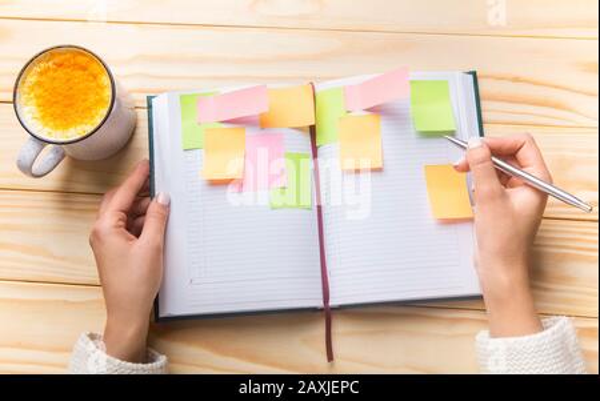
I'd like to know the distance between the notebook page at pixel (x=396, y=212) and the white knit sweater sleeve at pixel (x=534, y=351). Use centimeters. 16.8 centimeters.
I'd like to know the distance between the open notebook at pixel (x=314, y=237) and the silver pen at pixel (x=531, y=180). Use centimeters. 19.6 centimeters.
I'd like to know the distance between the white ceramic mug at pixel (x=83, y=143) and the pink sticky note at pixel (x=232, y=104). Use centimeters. 13.9 centimeters.
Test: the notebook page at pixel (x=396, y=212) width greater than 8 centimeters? Yes.
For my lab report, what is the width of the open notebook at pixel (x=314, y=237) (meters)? 0.270 meters.
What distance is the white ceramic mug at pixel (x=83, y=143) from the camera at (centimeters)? 77.5 centimeters.
